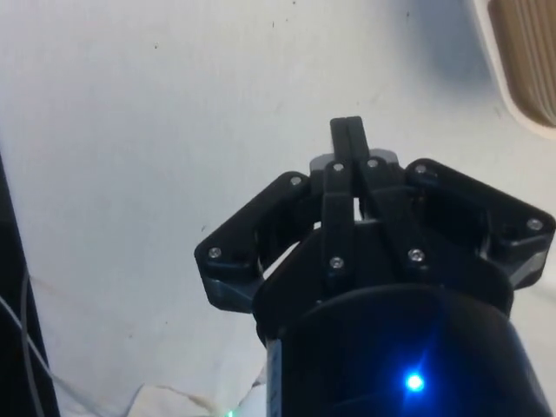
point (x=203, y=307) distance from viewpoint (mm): 723
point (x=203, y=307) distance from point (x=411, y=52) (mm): 418
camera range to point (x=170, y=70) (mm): 541
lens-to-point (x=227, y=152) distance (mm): 591
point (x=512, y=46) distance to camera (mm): 382
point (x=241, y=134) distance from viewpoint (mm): 579
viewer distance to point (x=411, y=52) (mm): 527
